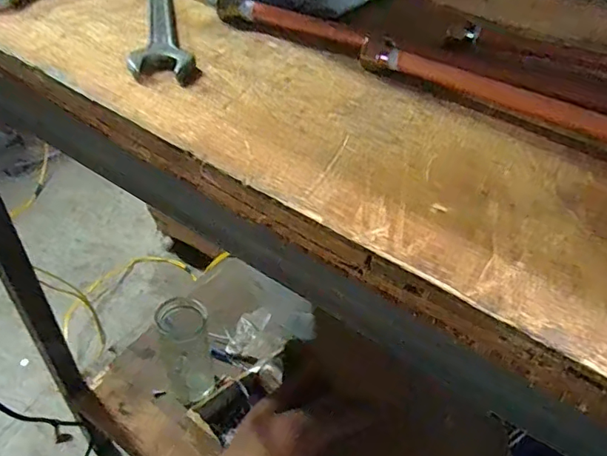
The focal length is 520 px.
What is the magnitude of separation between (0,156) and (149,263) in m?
0.563

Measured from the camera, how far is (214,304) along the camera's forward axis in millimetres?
907

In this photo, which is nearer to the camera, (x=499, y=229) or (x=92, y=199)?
(x=499, y=229)

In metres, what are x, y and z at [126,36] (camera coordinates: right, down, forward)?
(-0.086, -0.092, 0.260)

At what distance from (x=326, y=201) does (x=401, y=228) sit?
26mm

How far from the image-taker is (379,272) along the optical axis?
16.1 centimetres

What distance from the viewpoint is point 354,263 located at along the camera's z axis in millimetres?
164

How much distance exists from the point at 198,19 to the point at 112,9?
0.047m

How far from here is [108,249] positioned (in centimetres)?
126.8

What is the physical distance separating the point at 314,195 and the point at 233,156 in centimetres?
3.4

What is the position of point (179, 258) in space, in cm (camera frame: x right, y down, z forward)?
(-30.8, 7.8, 127.7)

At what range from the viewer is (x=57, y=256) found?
120.7 centimetres

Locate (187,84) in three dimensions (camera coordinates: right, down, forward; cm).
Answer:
(-4.9, -6.0, 22.5)

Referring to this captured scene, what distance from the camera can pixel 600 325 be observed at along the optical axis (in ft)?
0.459

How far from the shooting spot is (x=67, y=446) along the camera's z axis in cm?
91.7

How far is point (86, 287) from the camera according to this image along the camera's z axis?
1148 mm

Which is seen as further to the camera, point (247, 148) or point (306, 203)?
point (247, 148)

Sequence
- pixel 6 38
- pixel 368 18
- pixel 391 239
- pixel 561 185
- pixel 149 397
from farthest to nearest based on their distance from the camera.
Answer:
pixel 149 397, pixel 368 18, pixel 6 38, pixel 561 185, pixel 391 239

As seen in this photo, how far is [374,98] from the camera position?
0.227 meters

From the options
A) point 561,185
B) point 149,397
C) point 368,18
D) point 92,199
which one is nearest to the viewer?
point 561,185

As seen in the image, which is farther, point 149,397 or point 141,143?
point 149,397

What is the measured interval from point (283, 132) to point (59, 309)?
0.954 m

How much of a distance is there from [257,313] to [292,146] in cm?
67.7
